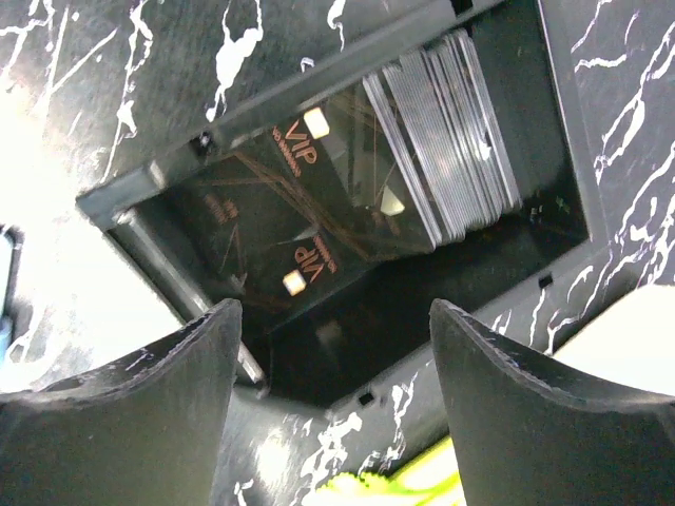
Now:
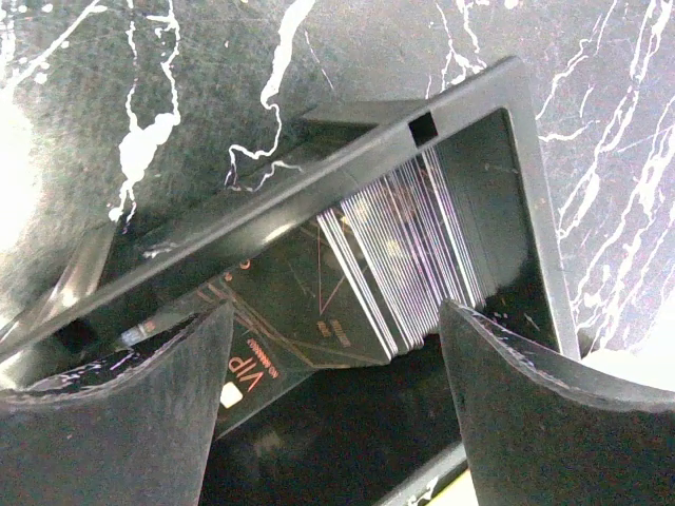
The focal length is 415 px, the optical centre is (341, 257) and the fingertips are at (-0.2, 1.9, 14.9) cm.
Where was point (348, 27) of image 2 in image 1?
out of view
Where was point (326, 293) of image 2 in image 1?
[380, 180]
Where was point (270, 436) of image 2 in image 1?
[331, 327]
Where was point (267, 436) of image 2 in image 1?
[328, 327]
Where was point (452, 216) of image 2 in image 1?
[490, 109]
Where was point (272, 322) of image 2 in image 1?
[333, 213]
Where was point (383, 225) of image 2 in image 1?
[424, 105]
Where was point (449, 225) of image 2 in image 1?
[486, 116]
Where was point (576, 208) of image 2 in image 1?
[621, 135]
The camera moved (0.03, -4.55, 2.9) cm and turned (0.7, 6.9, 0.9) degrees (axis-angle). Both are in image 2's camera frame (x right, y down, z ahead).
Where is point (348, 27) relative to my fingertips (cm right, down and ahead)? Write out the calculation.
Match in image 1: out of view, so can't triangulate
Estimated depth ≈ 16.1 cm
Right of the camera = (x − centre x) × depth ÷ focal length = (348 − 341) × 16.1 ÷ 415 = 0.3 cm
Down from the camera = (y − centre y) × depth ÷ focal length = (27 − 257) × 16.1 ÷ 415 = -8.9 cm
Offset = (right, down, depth) − fingertips = (0.3, -8.9, 16.1) − (-0.2, 1.9, 14.9) = (0.5, -10.8, 1.2) cm
Between the fingers? no
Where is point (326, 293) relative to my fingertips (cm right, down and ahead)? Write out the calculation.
Match in image 1: (380, 180)
Lens distortion: small
With the camera's turn undone = (380, 180) rotated by (-0.7, -6.9, -0.9) degrees = (329, 185)
Shift in y = 185 − 293 = -108 px
Pixels from centre = 185 − 257 = -72 px
Depth = (focal length × move down − pixels from centre × move ahead) ÷ shift = (415 × (-4.55) − (-72) × 2.9) ÷ (-108) = (-1888.25 − (-208.8)) ÷ (-108) = -1679.45 ÷ (-108) = 15.6 cm
Right of the camera = (x − centre x) × depth ÷ focal length = (326 − 341) × 15.6 ÷ 415 = -0.6 cm
Down from the camera = (y − centre y) × depth ÷ focal length = (293 − 257) × 15.6 ÷ 415 = 1.4 cm
Offset = (right, down, depth) − fingertips = (-0.6, 1.4, 15.6) − (-0.2, 1.9, 14.9) = (-0.4, -0.5, 0.7) cm
Between the fingers? maybe
